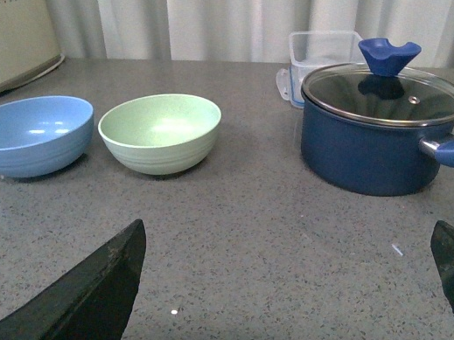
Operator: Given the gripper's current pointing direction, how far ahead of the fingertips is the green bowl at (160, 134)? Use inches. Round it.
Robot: Roughly 13 inches
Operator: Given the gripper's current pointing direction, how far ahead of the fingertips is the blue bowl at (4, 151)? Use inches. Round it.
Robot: Roughly 8 inches
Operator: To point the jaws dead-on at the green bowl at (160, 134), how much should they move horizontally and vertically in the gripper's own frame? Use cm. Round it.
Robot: 13 centimeters left, 14 centimeters down
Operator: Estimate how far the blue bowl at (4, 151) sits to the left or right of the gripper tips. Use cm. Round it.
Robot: 25 centimeters left
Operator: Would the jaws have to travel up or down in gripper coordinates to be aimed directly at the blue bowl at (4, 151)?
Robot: Down
